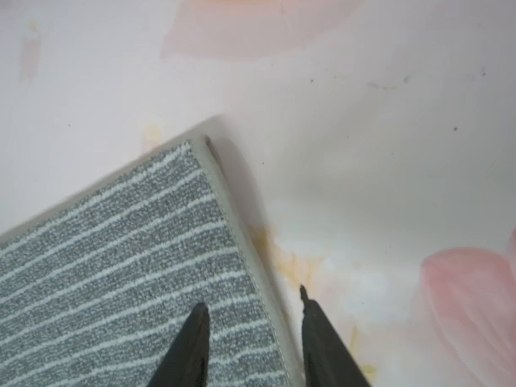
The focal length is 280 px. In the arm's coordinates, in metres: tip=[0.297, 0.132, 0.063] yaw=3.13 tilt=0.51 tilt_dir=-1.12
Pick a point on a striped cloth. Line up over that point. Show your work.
Striped cloth: at (44, 329)
Going straight down, the gripper lands at: (279, 264)
Gap right in the picture ≈ -0.148 m
Gap up in the picture ≈ -0.052 m
Picture right, in the arm's axes = (cos(yaw), sin(yaw)) = (cos(3.13), sin(3.13)) = (-1.000, 0.012)
Picture up, in the arm's axes = (-sin(yaw), cos(yaw)) = (-0.012, -1.000)
Move = gap right × picture right + gap up × picture up = -0.148 × (-1.000, 0.012) + (-0.052) × (-0.012, -1.000) = (0.149, 0.050) m
Target = tip + move = (0.297, 0.132) + (0.149, 0.050) = (0.446, 0.182) m
Length of the move = √(0.149² + 0.050²) = 0.157 m
Lined up before the move (within 0.02 m)? 0.157 ≥ 0.02, so no
